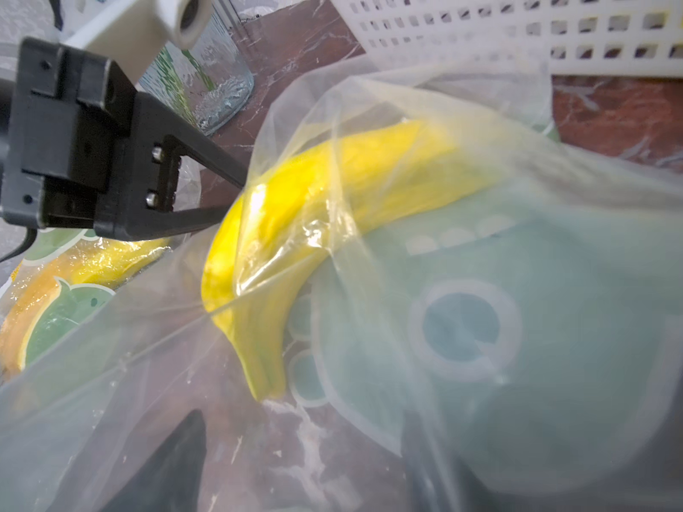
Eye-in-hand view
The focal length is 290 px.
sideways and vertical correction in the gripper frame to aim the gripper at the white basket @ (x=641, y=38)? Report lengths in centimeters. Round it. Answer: right: 15 cm / up: 11 cm
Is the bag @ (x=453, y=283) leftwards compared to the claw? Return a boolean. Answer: false
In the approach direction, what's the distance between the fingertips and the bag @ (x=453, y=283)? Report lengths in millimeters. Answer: 47 mm
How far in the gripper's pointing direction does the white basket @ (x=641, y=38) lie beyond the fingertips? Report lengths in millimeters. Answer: 93 mm
